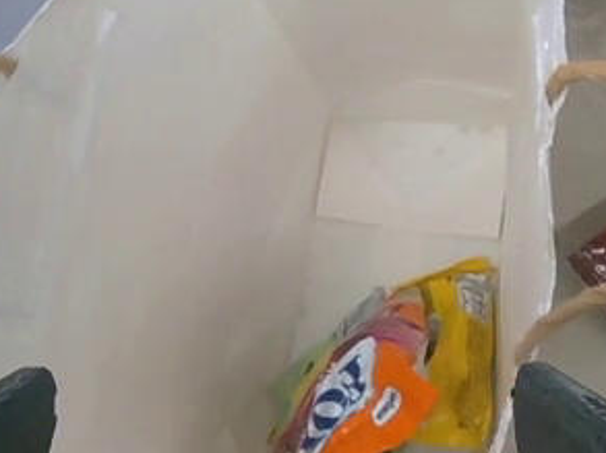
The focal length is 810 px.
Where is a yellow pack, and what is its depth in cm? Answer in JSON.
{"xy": [456, 292], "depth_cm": 47.1}
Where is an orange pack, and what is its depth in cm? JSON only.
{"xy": [369, 400], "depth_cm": 36.6}
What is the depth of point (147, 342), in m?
0.368
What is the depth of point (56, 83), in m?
0.271
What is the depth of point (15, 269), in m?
0.266
